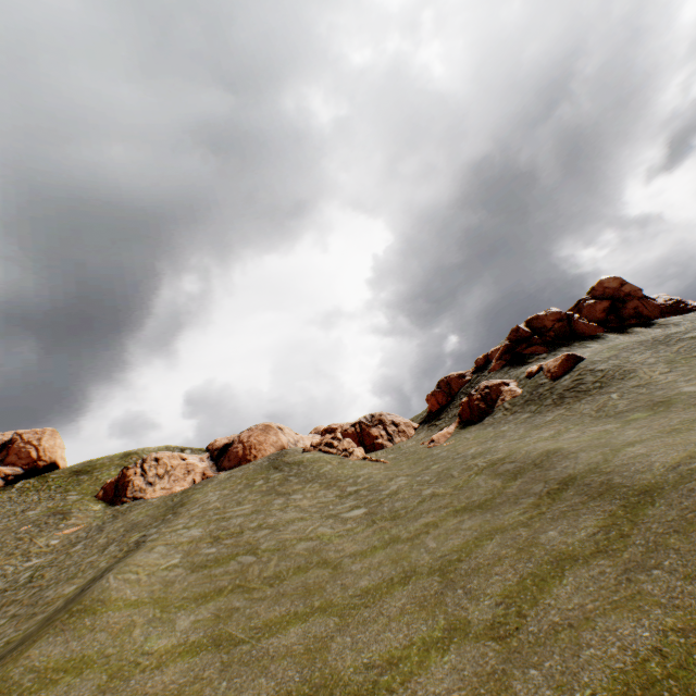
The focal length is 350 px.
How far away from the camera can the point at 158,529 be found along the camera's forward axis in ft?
78.4

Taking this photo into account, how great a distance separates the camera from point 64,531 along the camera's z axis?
33875 mm

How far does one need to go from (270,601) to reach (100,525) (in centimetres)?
3074

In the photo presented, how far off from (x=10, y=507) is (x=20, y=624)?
44.0m

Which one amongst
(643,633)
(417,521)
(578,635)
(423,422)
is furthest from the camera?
(423,422)

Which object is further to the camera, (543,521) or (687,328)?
(687,328)

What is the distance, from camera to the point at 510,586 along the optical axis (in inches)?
322

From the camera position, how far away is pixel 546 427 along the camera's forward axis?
68.1 ft

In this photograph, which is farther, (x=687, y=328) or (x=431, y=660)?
(x=687, y=328)

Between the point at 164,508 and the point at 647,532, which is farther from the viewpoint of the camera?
the point at 164,508

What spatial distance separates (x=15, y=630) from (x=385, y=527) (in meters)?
17.4

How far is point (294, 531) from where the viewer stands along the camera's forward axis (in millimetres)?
17750

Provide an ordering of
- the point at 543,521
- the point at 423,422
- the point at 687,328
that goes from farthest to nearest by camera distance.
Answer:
1. the point at 423,422
2. the point at 687,328
3. the point at 543,521

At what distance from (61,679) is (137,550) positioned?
12.2 metres

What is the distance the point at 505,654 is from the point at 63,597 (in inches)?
862

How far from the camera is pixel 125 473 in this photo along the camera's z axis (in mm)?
45562

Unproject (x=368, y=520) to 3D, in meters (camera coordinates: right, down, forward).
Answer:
(1.00, 8.54, 17.23)

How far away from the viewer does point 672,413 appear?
14617 mm

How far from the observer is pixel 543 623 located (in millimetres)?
6754

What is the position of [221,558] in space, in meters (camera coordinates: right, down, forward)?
(-5.89, 9.79, 16.19)

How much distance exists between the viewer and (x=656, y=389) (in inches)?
722

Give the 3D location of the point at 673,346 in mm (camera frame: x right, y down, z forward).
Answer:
(21307, -107, 22766)

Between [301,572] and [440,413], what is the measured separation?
3357cm
